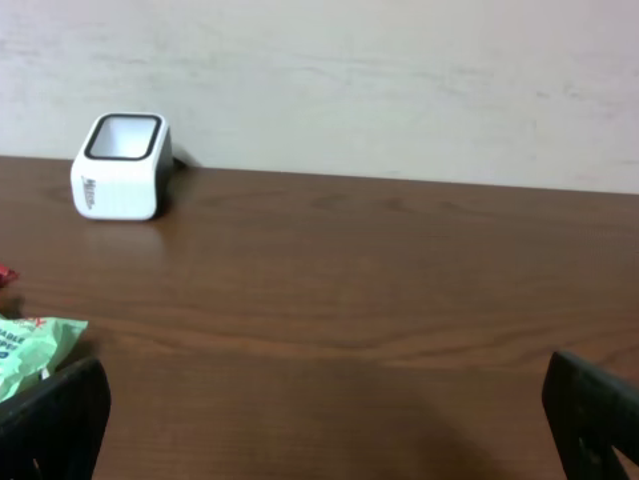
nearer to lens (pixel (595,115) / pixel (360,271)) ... pixel (360,271)
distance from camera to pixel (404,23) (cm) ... 51.2
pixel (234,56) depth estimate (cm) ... 53.1
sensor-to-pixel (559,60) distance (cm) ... 53.4
